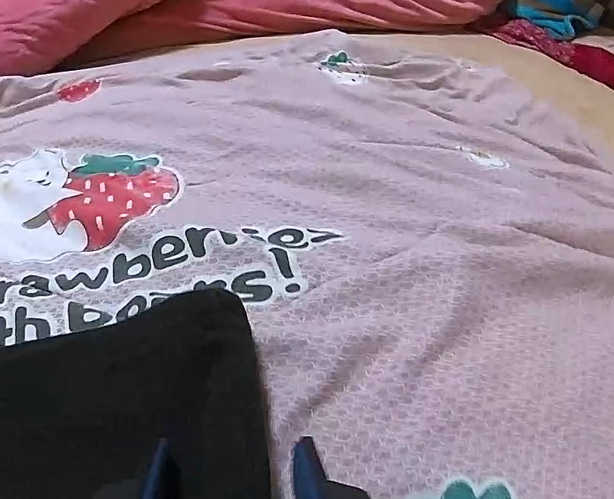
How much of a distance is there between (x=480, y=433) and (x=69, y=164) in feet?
0.969

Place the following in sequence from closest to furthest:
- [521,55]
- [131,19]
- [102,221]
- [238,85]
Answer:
[102,221] < [238,85] < [131,19] < [521,55]

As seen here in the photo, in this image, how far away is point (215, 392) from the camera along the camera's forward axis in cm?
13.1

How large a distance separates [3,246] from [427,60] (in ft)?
1.468

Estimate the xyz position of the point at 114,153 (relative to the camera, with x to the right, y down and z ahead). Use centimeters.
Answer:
(-13.2, -7.2, 29.5)

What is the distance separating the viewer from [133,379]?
0.130 m

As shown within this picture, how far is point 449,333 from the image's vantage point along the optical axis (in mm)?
164

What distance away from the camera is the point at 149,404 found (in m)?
0.123

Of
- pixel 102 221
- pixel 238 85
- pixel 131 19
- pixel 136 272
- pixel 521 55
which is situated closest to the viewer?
pixel 136 272

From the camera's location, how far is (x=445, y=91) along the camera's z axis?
0.420m

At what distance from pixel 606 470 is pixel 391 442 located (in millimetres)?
84

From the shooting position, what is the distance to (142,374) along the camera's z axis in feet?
0.431

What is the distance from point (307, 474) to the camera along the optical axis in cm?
9.7

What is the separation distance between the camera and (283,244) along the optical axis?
20.6cm

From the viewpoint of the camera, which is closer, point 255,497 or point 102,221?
point 255,497

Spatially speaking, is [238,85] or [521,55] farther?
[521,55]

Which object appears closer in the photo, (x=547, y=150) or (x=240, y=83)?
(x=547, y=150)

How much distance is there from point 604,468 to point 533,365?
49 millimetres

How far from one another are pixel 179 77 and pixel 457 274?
0.370 m

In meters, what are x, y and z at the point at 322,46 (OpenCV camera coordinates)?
(0.025, -0.240, 0.497)

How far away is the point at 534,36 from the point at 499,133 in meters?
0.731

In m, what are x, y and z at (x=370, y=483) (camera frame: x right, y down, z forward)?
(0.021, 0.069, 0.123)

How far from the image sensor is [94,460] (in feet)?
0.353
